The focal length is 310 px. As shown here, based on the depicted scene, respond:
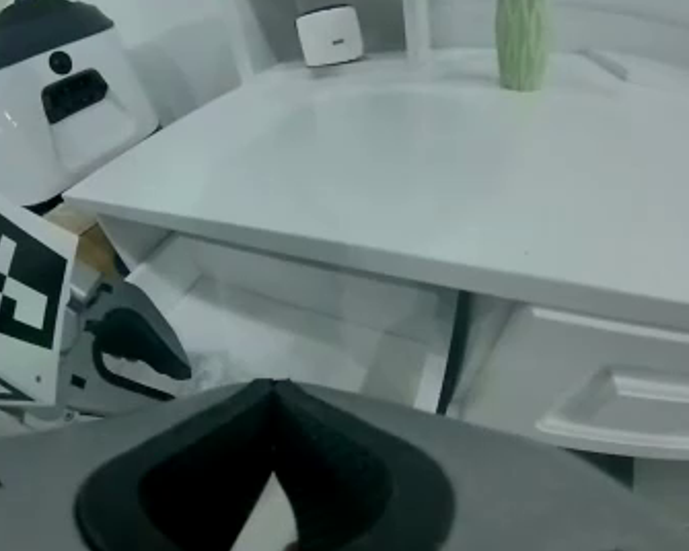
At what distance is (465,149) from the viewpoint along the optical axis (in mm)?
195

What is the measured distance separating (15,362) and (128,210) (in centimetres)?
14.3

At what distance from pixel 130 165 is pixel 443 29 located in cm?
58.2

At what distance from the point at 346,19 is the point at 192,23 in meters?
0.568

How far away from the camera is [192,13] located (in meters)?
0.568

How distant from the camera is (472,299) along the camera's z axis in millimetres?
236

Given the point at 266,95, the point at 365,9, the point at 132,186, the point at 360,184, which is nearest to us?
the point at 360,184

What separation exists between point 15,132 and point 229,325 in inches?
22.42

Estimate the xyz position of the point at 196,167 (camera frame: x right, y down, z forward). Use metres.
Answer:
(-0.120, -0.088, 0.223)

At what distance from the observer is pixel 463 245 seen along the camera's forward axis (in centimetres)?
13.3

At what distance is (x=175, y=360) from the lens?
227 mm

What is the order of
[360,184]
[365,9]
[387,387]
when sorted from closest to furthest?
[360,184]
[387,387]
[365,9]

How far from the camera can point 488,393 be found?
0.665ft

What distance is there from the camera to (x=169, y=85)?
757 mm

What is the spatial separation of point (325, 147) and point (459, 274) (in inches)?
5.55

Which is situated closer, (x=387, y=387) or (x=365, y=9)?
(x=387, y=387)

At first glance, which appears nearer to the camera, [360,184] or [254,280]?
[360,184]

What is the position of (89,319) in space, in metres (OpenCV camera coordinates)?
(-0.160, 0.034, 0.157)

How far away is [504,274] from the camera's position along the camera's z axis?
0.405 feet

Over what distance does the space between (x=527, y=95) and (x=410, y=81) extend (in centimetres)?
13.2

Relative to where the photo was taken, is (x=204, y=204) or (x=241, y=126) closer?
(x=204, y=204)

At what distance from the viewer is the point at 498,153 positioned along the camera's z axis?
0.616ft

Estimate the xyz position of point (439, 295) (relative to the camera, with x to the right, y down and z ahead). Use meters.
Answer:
(0.081, 0.017, 0.271)
